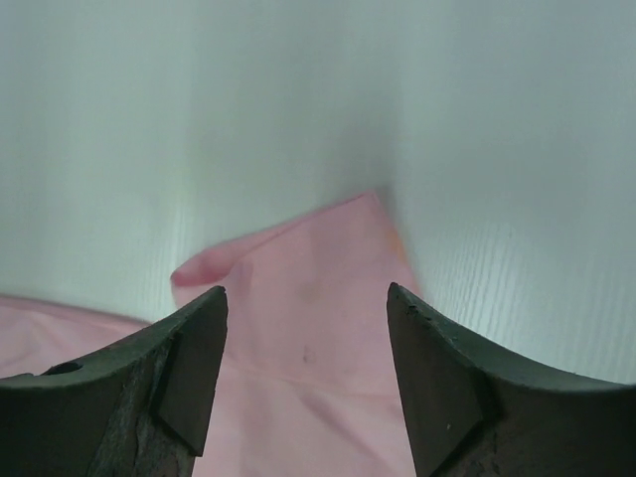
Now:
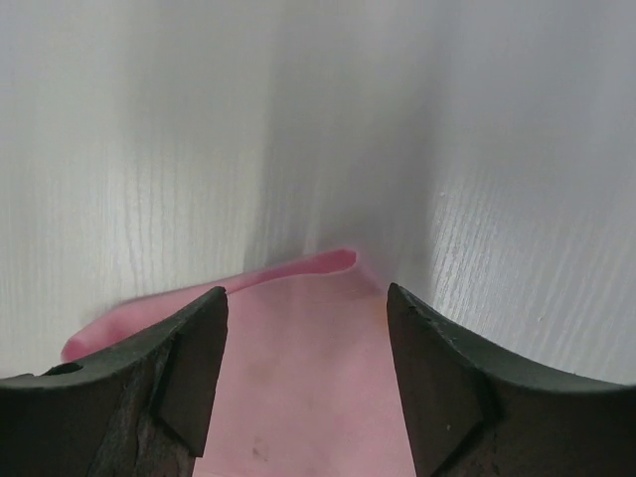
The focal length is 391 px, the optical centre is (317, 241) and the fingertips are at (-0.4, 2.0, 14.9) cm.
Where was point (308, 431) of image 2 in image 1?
[344, 338]
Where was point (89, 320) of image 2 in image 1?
[188, 257]
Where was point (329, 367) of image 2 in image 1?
[357, 284]
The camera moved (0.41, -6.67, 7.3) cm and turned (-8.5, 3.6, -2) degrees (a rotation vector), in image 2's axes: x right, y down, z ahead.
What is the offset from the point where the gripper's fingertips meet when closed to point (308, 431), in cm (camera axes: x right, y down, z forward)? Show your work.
In image 1: (344, 338)
Lens distortion: small
Corrected for the turn = (344, 338) rotated by (8.5, -3.6, 2) degrees = (317, 278)
Shift in y = 278 - 431 = -153 px
Pixels from centre = 278 - 241 = 37 px
Depth = (focal length * move down - pixels from centre * move ahead) / shift = (391 * (-6.67) - 37 * 7.3) / (-153) = (-2607.97 - 270.1) / (-153) = -2878.07 / (-153) = 18.8 cm
Right of the camera = (x - centre x) * depth / focal length = (308 - 317) * 18.8 / 391 = -0.4 cm
Down from the camera = (y - centre y) * depth / focal length = (431 - 241) * 18.8 / 391 = 9.1 cm
Offset = (right, down, depth) - fingertips = (-0.4, 9.1, 18.8) - (-0.4, 2.0, 14.9) = (0.0, 7.1, 3.9) cm
Between the fingers? no
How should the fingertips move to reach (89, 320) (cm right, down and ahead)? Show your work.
In image 1: (188, 257)
Lens distortion: small
Corrected for the turn = (188, 257) rotated by (8.5, -3.6, 2) degrees = (160, 193)
Shift in y = 193 - 320 = -127 px
Pixels from centre = 193 - 241 = -48 px
Depth = (focal length * move down - pixels from centre * move ahead) / shift = (391 * (-6.67) - (-48) * 7.3) / (-127) = (-2607.97 - (-350.4)) / (-127) = -2257.57 / (-127) = 17.8 cm
Right of the camera = (x - centre x) * depth / focal length = (89 - 317) * 17.8 / 391 = -10.4 cm
Down from the camera = (y - centre y) * depth / focal length = (320 - 241) * 17.8 / 391 = 3.6 cm
Offset = (right, down, depth) - fingertips = (-10.4, 3.6, 17.8) - (-0.4, 2.0, 14.9) = (-10.0, 1.6, 2.9) cm
Between the fingers? no
